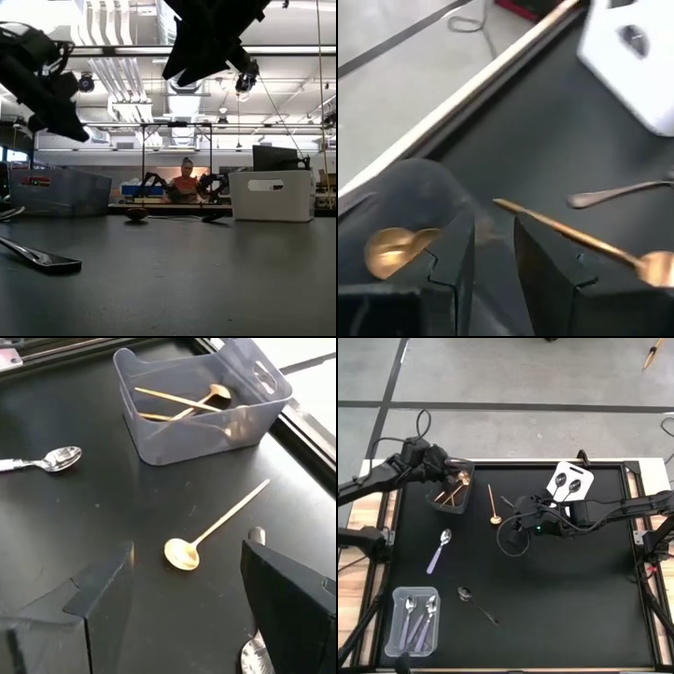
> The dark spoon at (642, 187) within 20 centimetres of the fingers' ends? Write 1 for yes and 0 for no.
0
